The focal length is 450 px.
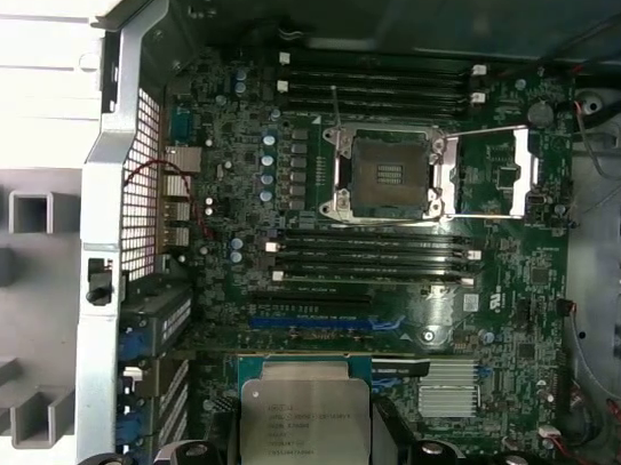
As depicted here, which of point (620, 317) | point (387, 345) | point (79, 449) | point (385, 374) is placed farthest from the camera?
point (620, 317)

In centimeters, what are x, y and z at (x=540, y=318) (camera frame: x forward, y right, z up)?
(35.7, 17.8, -6.6)

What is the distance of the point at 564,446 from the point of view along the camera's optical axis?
13.88 inches

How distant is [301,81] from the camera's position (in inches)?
13.03

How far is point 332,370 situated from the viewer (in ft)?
0.488

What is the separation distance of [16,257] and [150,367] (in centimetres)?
19.0

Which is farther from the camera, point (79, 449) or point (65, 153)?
point (65, 153)

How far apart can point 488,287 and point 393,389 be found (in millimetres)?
107

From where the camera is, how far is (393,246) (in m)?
0.344

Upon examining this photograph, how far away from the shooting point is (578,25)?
286mm

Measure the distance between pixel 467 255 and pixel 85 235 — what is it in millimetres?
258

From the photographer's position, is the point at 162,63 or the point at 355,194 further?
the point at 355,194

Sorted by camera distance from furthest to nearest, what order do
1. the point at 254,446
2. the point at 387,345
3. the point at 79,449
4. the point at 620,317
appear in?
1. the point at 620,317
2. the point at 387,345
3. the point at 79,449
4. the point at 254,446

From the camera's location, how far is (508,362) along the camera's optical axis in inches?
13.96

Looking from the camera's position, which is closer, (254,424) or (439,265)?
(254,424)

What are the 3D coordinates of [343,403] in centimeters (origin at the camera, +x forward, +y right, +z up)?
(14.4, 1.0, -5.4)

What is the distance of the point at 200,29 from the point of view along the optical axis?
0.904 feet

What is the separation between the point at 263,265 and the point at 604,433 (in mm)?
299

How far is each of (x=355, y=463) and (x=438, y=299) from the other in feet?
0.729

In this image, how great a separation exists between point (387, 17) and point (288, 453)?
25.9cm

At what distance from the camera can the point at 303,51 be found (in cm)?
33.2

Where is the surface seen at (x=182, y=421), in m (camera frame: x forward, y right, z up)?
(0.311, -0.089, -0.131)

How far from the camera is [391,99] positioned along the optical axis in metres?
0.341
